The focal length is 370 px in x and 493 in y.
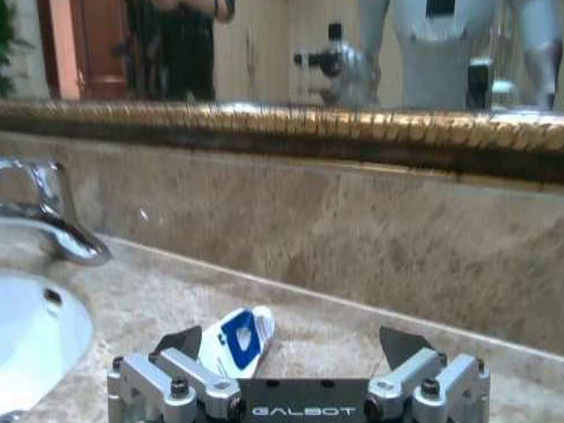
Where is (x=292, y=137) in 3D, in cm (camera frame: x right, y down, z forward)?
(1.2, -6.9, 46.8)

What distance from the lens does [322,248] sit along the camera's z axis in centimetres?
47.2

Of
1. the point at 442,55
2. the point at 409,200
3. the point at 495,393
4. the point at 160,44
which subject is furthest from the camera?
the point at 160,44

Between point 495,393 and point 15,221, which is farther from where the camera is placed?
point 15,221

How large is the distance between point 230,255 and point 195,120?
0.153 meters

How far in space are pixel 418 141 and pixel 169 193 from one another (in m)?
0.370

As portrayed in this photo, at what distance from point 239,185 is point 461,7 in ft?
2.712

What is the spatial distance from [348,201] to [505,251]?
0.166 metres

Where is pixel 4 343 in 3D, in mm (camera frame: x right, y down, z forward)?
(-365, 129, 475)

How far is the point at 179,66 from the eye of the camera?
154.6cm

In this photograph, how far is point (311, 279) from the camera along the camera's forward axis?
48.5 cm

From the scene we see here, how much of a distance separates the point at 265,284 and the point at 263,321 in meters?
0.136

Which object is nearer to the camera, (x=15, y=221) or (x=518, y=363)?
(x=518, y=363)

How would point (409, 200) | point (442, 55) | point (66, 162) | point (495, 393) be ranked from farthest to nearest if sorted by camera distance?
point (442, 55) → point (66, 162) → point (409, 200) → point (495, 393)

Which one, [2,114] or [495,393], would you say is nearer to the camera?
[495,393]

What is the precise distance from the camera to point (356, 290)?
1.506 feet

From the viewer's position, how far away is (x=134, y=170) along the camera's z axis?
612mm

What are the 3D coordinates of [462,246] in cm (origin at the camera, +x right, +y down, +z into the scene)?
(18.9, 2.8, 39.8)

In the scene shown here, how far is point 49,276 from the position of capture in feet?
1.890

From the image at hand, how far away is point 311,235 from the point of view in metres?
0.477

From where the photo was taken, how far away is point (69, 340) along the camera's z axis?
0.430 m

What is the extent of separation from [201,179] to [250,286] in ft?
0.463

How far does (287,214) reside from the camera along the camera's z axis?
1.602 ft
